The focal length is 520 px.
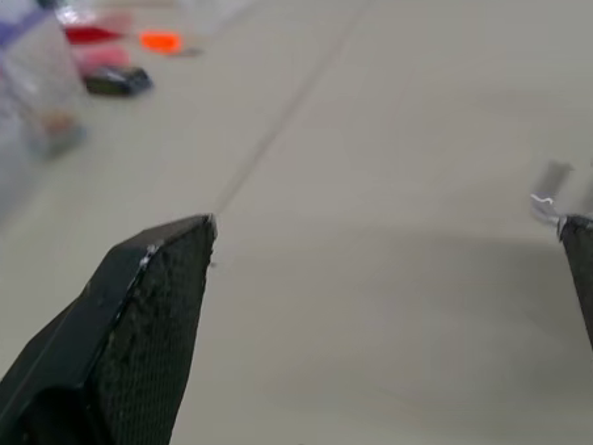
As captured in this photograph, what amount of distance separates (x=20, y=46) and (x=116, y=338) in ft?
1.12

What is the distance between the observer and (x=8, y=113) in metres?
0.31

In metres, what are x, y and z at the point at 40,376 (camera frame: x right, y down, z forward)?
(-0.028, 0.017, 0.060)

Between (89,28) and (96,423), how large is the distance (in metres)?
0.55

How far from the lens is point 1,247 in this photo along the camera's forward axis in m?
0.29

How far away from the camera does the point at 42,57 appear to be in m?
0.35

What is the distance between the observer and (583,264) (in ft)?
0.29

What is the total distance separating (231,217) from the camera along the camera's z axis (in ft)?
0.94

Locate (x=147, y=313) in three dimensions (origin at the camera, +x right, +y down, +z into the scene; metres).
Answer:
(-0.020, 0.012, 0.073)

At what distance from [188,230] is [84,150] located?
30.6 centimetres

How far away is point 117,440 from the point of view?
0.213ft

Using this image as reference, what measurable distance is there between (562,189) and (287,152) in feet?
0.54

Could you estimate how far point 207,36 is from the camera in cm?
52.7

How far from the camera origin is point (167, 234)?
0.277 ft

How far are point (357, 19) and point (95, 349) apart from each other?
527mm

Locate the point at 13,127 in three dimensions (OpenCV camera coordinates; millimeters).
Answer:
(-159, -54, 301)

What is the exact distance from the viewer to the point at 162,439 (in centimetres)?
7.6
